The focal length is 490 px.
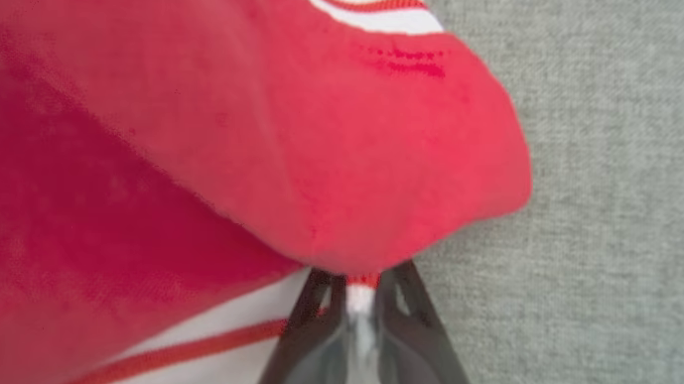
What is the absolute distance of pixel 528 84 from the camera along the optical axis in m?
0.105

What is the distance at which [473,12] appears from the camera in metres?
0.111

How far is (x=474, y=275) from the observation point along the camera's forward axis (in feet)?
0.319

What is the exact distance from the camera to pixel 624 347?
9.2 centimetres

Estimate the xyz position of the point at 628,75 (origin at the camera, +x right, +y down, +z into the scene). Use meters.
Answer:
(0.061, -0.025, 0.104)

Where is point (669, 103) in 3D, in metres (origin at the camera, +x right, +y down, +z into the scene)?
(0.068, -0.018, 0.102)

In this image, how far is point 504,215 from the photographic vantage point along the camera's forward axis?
99 mm

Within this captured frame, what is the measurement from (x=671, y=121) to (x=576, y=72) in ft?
0.071

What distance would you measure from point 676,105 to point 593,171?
23 mm

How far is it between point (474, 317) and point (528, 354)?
12 mm

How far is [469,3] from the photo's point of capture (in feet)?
0.366

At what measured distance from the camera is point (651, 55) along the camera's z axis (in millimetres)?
105

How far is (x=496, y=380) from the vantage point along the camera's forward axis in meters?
0.093

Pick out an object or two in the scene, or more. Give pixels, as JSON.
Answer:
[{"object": "garment", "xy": [104, 107]}]

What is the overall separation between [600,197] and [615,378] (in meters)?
0.035
